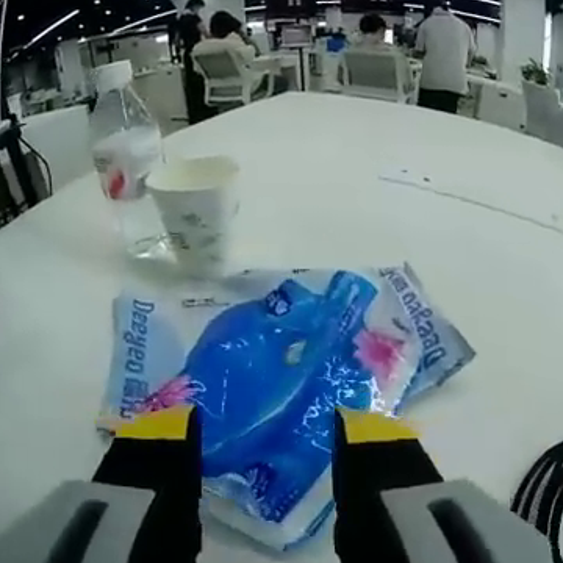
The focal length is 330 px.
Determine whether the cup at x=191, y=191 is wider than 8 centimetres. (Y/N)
N
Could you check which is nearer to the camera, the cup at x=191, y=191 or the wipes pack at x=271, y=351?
wipes pack
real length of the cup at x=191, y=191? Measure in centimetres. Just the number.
9.2
